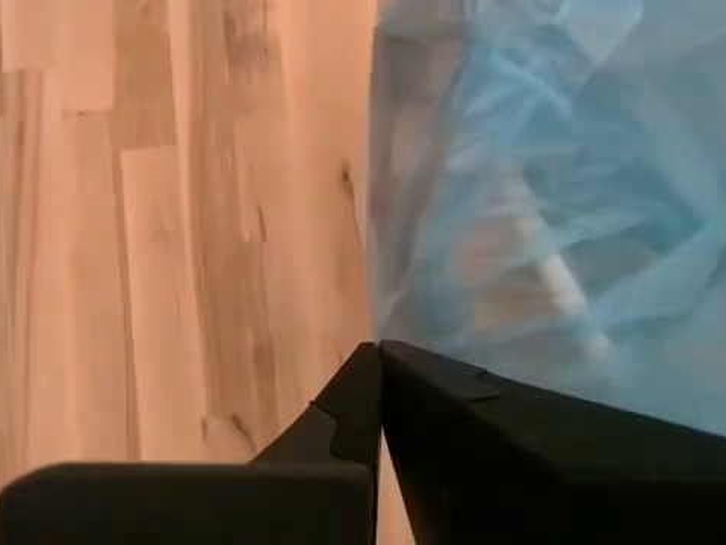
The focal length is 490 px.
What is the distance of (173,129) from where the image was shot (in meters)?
0.373

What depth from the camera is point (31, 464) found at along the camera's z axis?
333mm

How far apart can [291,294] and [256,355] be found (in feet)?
0.171

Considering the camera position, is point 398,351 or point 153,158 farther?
point 153,158

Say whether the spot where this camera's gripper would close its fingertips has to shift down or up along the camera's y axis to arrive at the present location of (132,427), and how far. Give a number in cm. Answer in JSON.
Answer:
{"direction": "down", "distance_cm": 9.4}

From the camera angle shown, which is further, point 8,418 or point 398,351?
point 8,418

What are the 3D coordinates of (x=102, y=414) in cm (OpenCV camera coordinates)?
(-19.1, 10.3, 34.2)

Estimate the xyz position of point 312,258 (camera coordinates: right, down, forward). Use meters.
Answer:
(-0.040, -0.011, 0.374)

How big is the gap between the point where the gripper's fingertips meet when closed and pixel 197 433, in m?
0.287

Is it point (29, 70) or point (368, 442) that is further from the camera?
point (29, 70)

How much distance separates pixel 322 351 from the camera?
0.366 m

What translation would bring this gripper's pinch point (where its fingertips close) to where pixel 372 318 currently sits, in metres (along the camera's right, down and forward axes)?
(0.003, 0.015, 0.255)

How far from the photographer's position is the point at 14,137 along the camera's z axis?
1.176 feet

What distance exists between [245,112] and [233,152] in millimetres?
34

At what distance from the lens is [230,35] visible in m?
0.388

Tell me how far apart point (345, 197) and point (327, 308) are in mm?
87

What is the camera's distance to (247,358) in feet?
1.177

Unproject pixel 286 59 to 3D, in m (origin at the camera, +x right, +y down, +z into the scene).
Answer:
(-0.062, -0.172, 0.391)

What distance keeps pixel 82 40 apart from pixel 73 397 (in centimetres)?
27.9

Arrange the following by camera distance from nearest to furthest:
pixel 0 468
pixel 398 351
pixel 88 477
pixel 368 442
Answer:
pixel 88 477 → pixel 368 442 → pixel 398 351 → pixel 0 468

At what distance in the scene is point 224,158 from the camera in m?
0.375

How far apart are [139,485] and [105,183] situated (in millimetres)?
385

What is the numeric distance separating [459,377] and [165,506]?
0.059 m

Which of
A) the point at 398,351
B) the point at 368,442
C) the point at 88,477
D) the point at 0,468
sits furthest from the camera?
the point at 0,468

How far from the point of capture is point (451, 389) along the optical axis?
0.075 metres

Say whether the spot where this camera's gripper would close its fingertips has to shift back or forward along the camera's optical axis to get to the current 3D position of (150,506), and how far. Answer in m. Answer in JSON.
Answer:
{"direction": "back", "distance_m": 0.075}

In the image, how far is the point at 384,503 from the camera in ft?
1.175
